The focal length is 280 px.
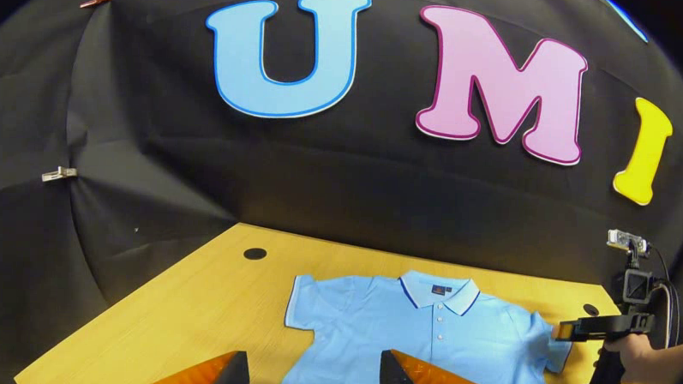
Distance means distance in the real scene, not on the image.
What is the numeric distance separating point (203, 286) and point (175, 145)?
15.43 inches

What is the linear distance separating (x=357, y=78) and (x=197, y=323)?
0.523 m

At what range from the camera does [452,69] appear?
396mm

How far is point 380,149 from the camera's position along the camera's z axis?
1.617 feet

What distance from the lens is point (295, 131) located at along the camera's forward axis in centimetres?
51.3

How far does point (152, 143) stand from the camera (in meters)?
0.584

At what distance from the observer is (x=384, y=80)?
43.5 cm

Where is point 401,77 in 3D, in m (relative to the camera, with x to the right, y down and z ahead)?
(0.102, -0.223, 0.426)

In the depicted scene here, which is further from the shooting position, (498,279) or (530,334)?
(498,279)

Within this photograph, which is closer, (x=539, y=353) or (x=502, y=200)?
(x=539, y=353)

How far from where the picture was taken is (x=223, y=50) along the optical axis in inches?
18.04

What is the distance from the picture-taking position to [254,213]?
0.672 metres

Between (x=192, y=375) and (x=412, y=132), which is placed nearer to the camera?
(x=192, y=375)

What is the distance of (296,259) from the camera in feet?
1.845

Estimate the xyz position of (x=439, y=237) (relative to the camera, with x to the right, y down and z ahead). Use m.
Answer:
(0.208, 0.102, 0.557)

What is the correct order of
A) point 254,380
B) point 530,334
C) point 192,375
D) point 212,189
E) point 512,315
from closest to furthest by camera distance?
point 192,375, point 254,380, point 530,334, point 512,315, point 212,189

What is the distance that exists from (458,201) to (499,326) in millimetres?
273

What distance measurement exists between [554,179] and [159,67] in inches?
35.11

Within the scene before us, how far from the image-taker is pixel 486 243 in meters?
0.526

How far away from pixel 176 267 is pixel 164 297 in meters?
0.116

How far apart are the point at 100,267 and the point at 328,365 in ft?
2.244

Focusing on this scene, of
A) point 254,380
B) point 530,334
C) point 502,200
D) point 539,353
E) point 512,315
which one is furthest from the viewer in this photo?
point 502,200

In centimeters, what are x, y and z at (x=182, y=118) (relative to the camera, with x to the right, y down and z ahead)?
(-35.6, -20.7, 54.6)
